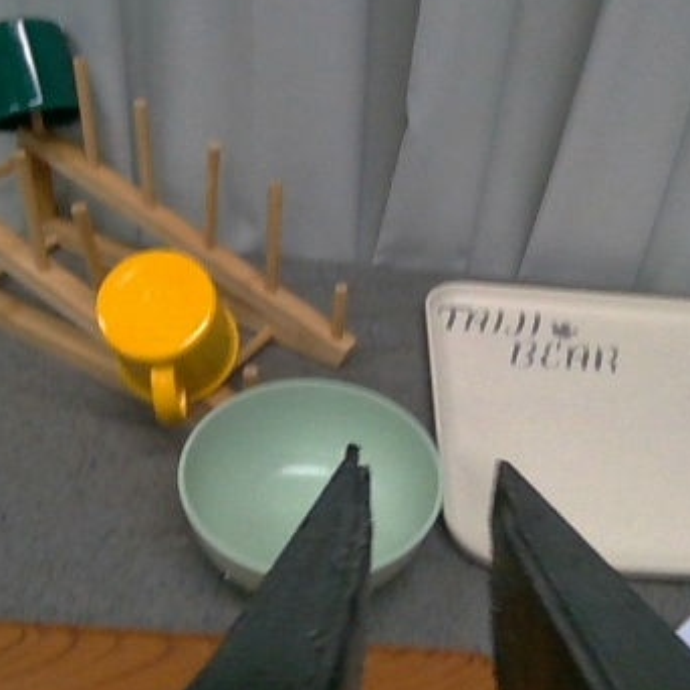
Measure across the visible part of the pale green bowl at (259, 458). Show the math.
Physical span ≈ 13.4 cm
Edges: (178, 488), (438, 479)
Apparent span = √((438 - 178)² + (488 - 479)²) = 260 px
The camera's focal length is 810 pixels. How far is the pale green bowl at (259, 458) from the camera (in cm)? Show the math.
Depth = focal length × physical span / apparent span = 810 × 13.4 / 260 = 41.7 cm
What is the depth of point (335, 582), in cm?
7.6
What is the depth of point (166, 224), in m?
0.594
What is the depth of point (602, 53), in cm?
56.1
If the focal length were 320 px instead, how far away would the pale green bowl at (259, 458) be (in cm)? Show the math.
Depth = focal length × physical span / apparent span = 320 × 13.4 / 260 = 16.5 cm
